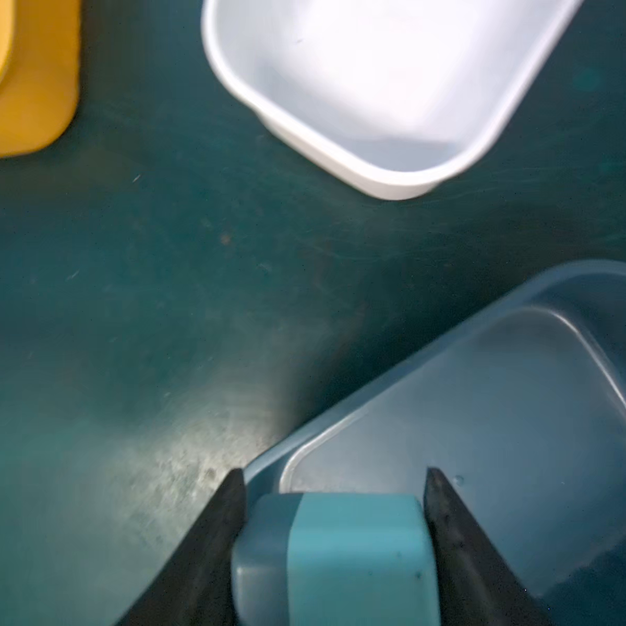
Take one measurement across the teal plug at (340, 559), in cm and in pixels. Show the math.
Actual span ≈ 4.3 cm
Opposite edges: (231, 559), (434, 559)
Span in pixels = 434 - 231 = 203 px
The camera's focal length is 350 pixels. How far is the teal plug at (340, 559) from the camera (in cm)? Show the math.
Distance = focal length · actual span / span in pixels = 350 · 4.3 / 203 = 7.4 cm
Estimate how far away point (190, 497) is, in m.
0.23
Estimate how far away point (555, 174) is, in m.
0.23
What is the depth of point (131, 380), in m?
0.24
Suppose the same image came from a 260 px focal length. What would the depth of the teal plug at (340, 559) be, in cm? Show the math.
Distance = focal length · actual span / span in pixels = 260 · 4.3 / 203 = 5.5 cm
